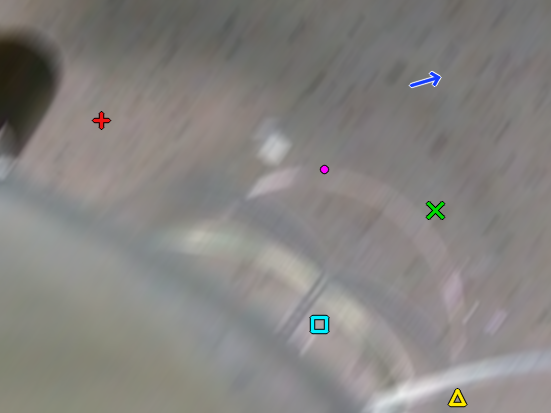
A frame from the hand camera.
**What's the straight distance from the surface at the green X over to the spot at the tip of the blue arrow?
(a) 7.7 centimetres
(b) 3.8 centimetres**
b

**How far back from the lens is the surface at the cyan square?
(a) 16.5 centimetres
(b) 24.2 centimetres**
b

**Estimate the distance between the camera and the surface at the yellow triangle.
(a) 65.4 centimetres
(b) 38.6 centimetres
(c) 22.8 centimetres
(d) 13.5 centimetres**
c

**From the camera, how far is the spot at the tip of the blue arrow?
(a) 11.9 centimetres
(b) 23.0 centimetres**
b

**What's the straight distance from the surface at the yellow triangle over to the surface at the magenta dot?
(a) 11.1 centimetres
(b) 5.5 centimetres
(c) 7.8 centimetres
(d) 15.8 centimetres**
c

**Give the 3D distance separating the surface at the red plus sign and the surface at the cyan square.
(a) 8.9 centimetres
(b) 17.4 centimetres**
a

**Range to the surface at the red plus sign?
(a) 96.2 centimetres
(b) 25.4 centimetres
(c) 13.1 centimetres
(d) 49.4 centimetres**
b

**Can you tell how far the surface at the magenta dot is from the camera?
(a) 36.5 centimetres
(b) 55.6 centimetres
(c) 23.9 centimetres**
c

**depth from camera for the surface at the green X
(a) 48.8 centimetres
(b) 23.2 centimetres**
b

